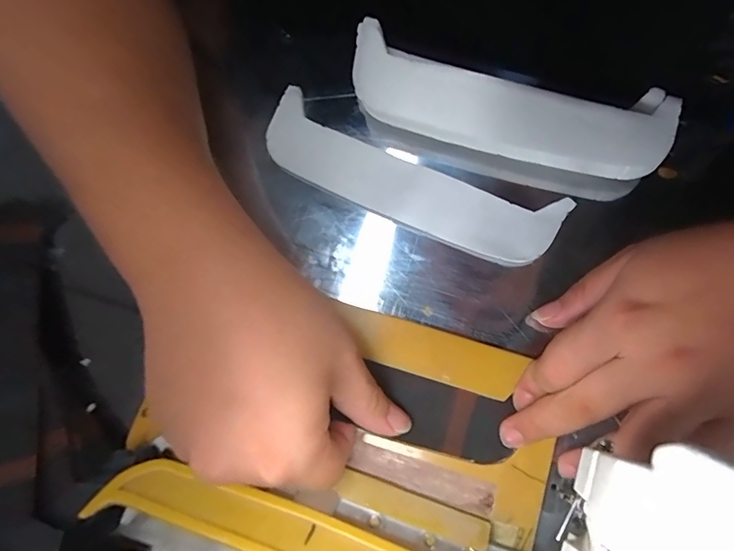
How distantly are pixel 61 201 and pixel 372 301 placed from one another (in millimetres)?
209

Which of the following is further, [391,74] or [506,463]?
[391,74]

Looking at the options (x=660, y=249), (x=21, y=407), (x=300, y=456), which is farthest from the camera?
(x=21, y=407)

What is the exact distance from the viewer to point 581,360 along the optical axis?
0.208 m

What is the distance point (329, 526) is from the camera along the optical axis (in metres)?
0.225

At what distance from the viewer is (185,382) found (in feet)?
0.675

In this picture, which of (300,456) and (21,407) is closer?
(300,456)

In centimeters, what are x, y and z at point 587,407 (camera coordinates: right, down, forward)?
(10.6, 6.3, 20.6)

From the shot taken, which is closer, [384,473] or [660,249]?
[660,249]

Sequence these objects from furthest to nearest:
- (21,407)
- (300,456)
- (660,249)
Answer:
(21,407) > (660,249) > (300,456)

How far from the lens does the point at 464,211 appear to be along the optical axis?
0.282m

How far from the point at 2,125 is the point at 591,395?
0.395m

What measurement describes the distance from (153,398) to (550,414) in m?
0.185

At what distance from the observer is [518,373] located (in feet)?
0.817

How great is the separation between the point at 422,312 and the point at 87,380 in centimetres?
20.1

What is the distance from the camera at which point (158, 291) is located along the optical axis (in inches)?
8.82

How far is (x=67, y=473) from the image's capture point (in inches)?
10.01

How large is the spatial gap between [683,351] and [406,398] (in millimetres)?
142

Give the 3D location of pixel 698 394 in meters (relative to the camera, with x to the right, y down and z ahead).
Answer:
(0.148, 0.053, 0.187)

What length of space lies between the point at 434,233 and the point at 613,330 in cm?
12.2

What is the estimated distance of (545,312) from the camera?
0.826ft

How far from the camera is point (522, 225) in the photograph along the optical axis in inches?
10.70

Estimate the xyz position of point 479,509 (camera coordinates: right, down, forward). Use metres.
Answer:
(0.062, 0.126, 0.240)
